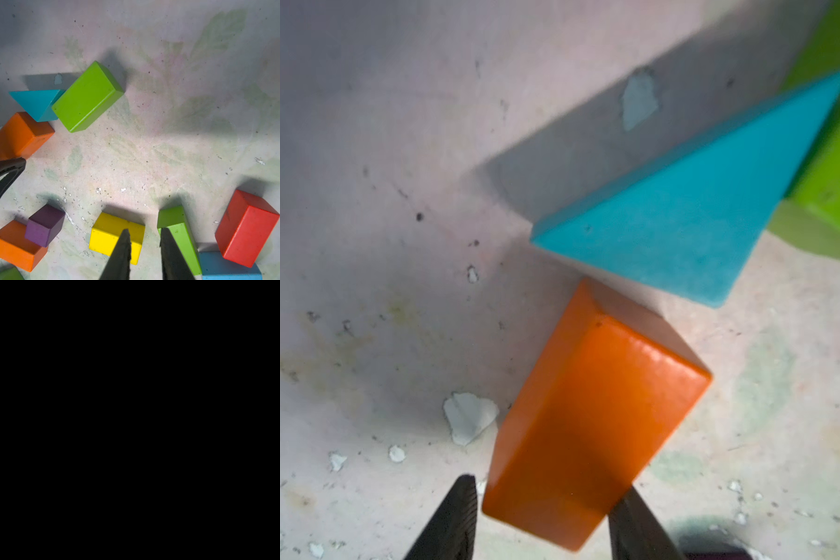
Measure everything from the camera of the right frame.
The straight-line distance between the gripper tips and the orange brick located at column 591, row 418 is 1.5 inches.
